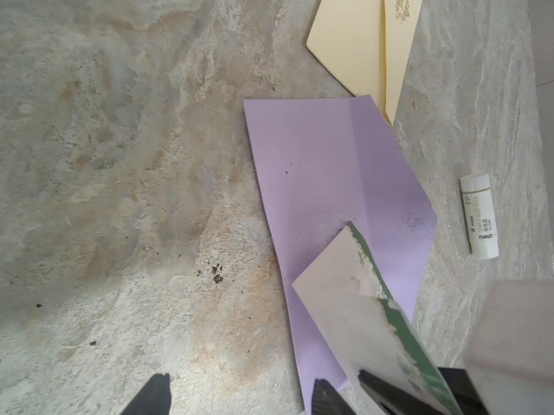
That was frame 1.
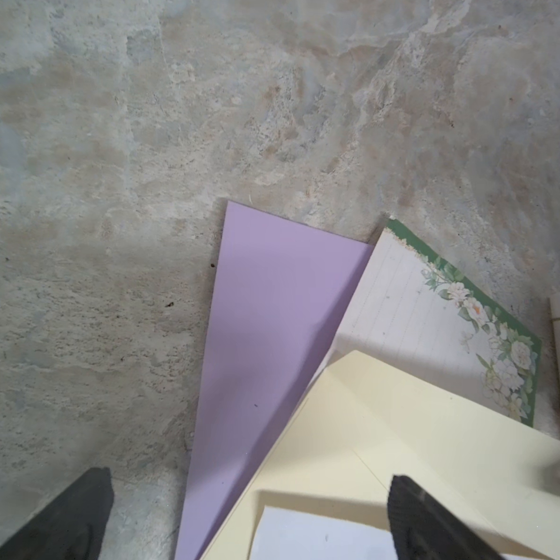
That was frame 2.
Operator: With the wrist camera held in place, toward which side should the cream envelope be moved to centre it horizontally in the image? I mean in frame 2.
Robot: left
